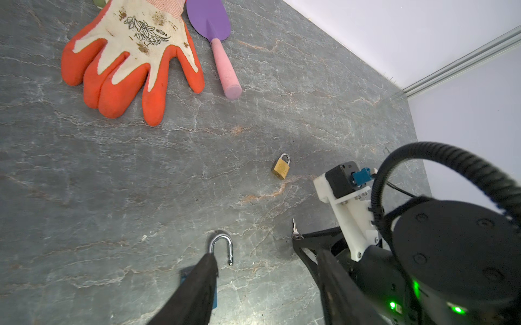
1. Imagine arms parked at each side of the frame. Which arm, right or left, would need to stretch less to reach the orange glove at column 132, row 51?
Left.
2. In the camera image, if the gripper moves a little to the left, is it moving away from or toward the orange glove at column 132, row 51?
Toward.
